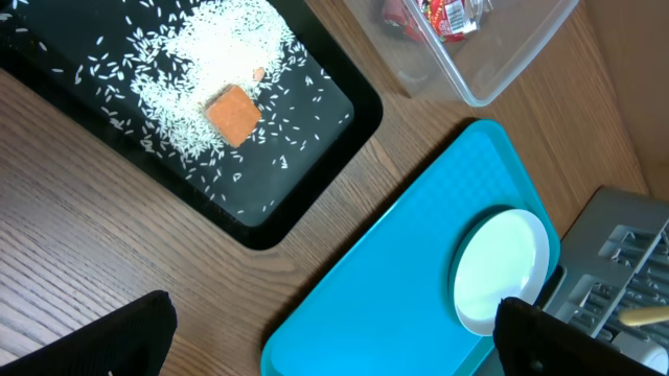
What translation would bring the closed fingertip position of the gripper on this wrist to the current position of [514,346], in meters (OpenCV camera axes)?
(0.047, 0.006, -0.009)

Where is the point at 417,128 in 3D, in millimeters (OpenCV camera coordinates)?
(95, -70, 395)

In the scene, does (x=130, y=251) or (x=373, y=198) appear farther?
(x=373, y=198)

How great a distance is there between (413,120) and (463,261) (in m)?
0.20

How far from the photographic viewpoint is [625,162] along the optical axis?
58.3cm

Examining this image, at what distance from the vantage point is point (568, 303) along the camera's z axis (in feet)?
1.60

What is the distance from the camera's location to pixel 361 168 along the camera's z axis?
373mm

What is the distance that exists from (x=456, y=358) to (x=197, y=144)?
0.46 m

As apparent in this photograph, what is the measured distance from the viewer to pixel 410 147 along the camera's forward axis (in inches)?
15.55

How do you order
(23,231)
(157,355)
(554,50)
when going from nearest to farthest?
(157,355)
(23,231)
(554,50)

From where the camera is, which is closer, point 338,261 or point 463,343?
point 338,261

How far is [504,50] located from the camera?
0.34 m

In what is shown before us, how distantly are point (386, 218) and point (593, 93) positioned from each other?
1.312ft

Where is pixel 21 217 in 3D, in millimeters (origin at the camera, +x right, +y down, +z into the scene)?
(-242, 22, 259)

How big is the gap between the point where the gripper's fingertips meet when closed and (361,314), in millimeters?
335

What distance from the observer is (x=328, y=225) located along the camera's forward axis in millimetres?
370

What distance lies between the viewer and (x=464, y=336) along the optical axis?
19.28 inches

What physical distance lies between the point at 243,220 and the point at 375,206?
0.15 metres

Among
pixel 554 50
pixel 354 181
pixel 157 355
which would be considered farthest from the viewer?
pixel 554 50

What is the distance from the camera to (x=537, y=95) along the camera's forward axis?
46.6cm

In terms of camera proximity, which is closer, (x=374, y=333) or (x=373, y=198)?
(x=373, y=198)

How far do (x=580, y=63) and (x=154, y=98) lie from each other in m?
0.56

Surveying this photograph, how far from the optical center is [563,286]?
50.3 cm

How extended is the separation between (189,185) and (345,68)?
0.589ft

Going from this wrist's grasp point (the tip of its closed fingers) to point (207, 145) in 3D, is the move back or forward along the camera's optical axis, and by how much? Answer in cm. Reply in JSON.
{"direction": "forward", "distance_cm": 20.7}

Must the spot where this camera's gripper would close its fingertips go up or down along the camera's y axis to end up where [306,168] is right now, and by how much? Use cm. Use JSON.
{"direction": "up", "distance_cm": 5.4}

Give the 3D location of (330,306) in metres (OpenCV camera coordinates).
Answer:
(-0.006, 0.134, 0.387)
